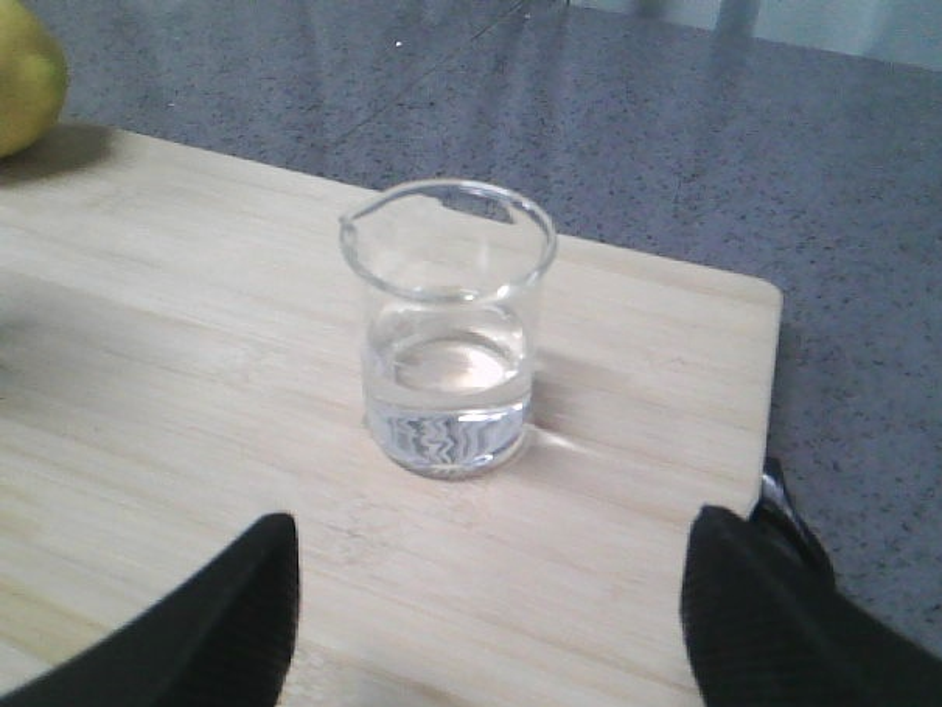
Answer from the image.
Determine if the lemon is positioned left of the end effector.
yep
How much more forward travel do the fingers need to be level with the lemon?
That'd be 19.8cm.
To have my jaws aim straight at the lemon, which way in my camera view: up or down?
Go up.
